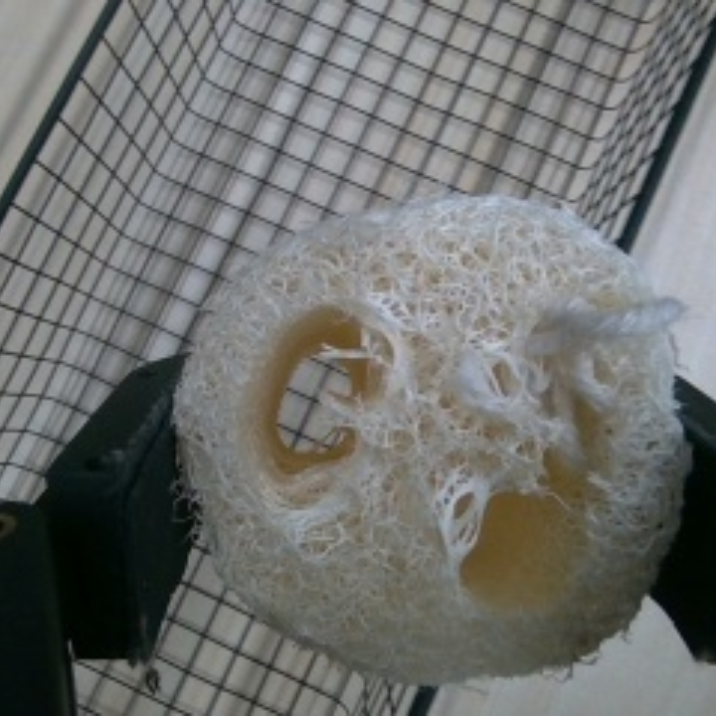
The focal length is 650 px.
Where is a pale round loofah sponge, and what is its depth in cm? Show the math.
Location: (443, 544)
Opposite edges: (182, 455), (679, 426)
Size in pixels = √((679 - 182)² + (455 - 426)²) = 498 px
True size ≈ 5.9 cm
Distance from the camera = focal length × true size / size in pixels = 650 × 5.9 / 498 = 7.7 cm
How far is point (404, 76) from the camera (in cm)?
24.4
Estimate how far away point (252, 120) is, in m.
0.244
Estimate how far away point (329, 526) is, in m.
0.074
